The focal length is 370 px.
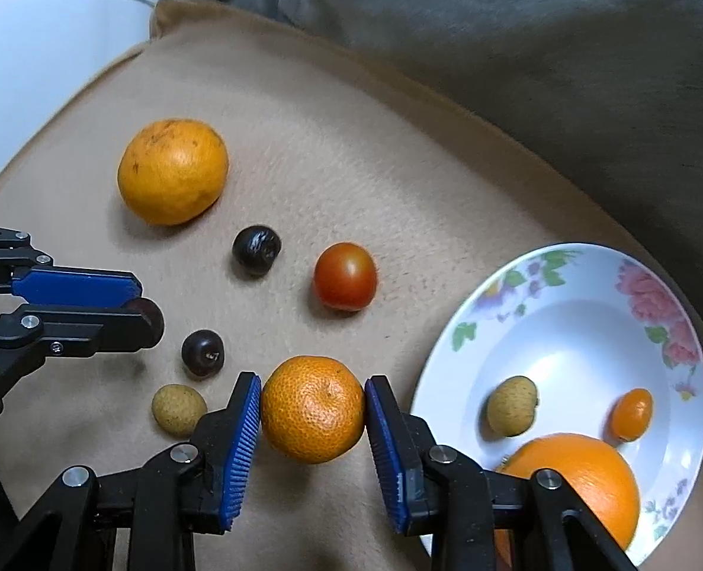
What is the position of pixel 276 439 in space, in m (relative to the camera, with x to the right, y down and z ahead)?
(-0.022, 0.047, 0.102)

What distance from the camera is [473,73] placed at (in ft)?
0.537

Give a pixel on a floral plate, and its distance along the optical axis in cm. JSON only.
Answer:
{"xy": [572, 321], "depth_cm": 15.8}

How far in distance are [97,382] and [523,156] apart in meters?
0.288

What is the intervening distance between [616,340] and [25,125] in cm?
52.7

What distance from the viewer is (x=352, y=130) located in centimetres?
22.0

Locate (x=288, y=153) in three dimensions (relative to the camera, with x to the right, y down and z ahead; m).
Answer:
(-0.039, -0.084, 0.219)

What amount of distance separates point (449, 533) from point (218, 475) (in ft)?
0.159

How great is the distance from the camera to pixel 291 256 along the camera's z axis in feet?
0.639

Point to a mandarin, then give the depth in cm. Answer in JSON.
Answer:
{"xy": [314, 408], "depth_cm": 10.3}

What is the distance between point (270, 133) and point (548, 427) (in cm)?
23.9

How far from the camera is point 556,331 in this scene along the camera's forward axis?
0.523 ft

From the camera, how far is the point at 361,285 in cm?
16.4

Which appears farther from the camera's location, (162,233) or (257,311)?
(162,233)

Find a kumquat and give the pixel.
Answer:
[631, 414]

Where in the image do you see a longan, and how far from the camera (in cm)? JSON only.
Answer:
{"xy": [513, 398], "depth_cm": 14.0}

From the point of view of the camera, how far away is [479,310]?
0.492 feet

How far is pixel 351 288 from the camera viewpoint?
6.43 inches

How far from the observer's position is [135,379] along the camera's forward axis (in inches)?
6.88

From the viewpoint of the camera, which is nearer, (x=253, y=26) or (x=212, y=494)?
(x=212, y=494)

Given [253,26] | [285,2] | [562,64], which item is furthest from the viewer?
[253,26]
